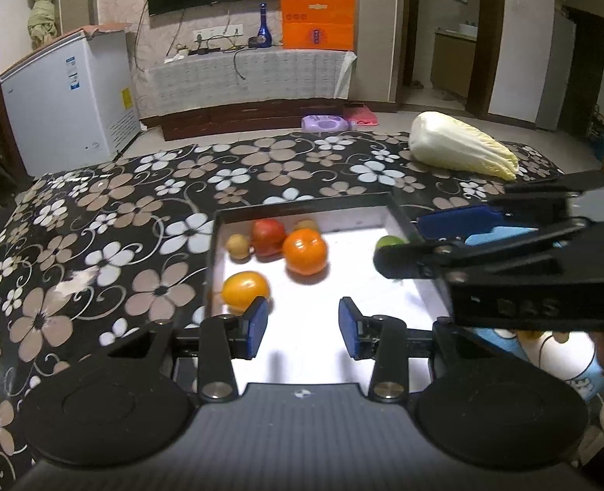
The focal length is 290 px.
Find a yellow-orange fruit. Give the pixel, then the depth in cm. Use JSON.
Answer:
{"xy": [245, 291], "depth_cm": 20.8}

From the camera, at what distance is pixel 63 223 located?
31.5 cm

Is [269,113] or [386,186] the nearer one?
[386,186]

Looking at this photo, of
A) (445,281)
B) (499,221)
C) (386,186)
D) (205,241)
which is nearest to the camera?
(445,281)

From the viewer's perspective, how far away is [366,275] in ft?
0.83

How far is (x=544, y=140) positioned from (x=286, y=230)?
3199 millimetres

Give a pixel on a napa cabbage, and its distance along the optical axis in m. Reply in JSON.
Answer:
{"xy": [462, 147], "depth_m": 0.364}

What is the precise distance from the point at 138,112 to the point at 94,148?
57.7 centimetres

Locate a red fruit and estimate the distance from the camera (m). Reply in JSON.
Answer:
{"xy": [268, 236], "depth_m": 0.253}

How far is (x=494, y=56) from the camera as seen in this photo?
1697 mm

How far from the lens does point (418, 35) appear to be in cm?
248.6

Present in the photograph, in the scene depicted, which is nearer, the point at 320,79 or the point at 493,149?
the point at 493,149

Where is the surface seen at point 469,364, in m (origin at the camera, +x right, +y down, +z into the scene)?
(0.045, 0.032, 0.064)

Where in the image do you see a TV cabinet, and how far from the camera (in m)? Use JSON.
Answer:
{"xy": [249, 84], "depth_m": 1.450}

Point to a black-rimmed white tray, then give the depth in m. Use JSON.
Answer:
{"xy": [304, 203], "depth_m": 0.271}

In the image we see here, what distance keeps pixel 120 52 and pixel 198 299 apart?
198.6 centimetres

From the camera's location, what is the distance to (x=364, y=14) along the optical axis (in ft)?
4.87

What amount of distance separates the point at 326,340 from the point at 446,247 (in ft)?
0.39

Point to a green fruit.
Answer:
(390, 241)

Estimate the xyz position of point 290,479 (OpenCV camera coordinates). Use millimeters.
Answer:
(-2, 39, 37)

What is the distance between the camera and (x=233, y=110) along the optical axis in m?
1.55

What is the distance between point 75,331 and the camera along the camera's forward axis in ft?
0.66

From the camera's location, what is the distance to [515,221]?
13.4 centimetres
